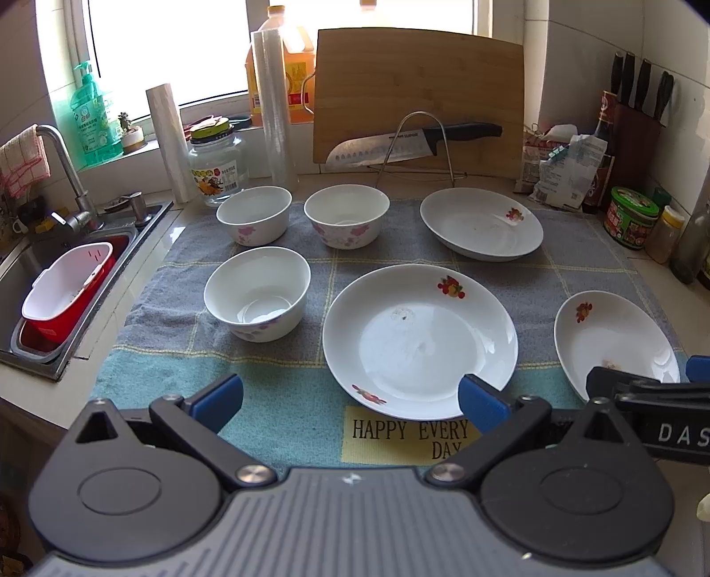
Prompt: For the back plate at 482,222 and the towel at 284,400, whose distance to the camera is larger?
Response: the back plate

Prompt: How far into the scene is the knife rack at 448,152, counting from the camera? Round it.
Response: 18 inches

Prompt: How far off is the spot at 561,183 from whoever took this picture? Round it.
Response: 19 inches

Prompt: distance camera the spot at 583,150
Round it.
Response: 17 inches

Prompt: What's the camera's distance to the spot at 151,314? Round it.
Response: 14 inches

